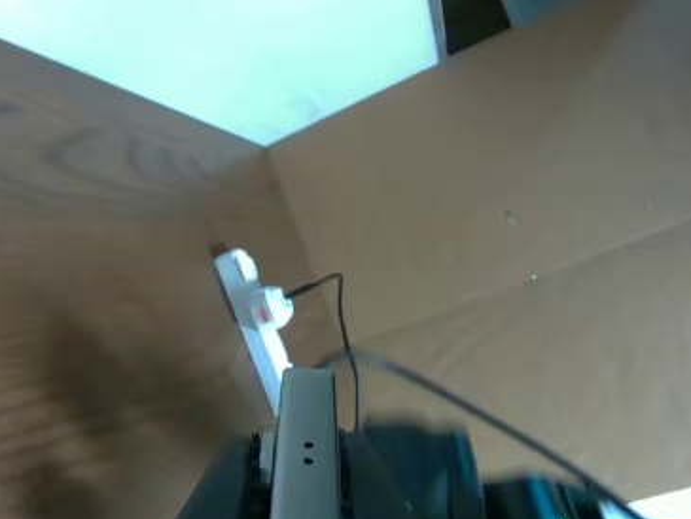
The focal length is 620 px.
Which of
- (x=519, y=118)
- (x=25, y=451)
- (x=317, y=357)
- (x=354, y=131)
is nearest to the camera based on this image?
(x=25, y=451)

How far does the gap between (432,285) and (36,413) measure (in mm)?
812

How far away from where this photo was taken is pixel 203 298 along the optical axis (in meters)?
0.673

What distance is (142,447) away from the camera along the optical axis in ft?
1.547

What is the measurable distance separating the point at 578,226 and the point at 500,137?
196 mm

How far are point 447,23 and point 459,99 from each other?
0.478 feet

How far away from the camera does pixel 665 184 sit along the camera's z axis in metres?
1.011

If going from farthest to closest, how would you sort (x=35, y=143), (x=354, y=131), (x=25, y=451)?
(x=354, y=131) → (x=35, y=143) → (x=25, y=451)

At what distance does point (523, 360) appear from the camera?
3.542 feet

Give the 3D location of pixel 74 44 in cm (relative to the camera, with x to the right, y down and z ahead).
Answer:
(-25.2, -20.0, 55.0)

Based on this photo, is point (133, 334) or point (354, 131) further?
point (354, 131)

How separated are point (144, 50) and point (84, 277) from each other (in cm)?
26.5

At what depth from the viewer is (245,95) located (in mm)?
864

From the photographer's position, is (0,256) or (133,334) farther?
(133,334)

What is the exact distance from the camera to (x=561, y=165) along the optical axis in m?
1.047

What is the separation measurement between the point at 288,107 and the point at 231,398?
1.733ft

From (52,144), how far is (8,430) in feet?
0.845

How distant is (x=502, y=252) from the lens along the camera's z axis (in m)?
1.078

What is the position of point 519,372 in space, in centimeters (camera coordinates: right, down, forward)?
(29.6, 19.3, 108.1)

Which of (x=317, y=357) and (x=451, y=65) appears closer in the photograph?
(x=317, y=357)

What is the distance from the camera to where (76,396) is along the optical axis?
419 mm

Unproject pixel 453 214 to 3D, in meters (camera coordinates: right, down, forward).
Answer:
(0.186, -0.078, 1.094)

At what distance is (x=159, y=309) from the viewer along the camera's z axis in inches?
22.73
